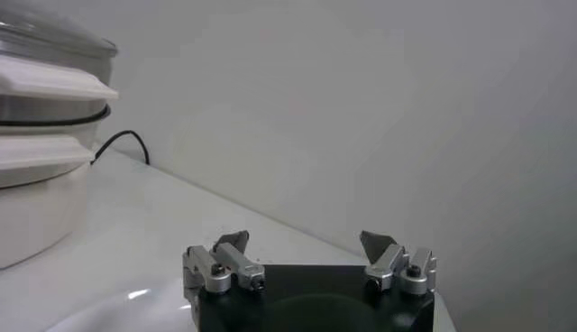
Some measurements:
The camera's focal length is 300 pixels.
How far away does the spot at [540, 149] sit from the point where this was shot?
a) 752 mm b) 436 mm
b
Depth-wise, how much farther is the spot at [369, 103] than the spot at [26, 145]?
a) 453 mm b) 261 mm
b
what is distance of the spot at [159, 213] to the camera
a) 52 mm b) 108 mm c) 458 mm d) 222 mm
c
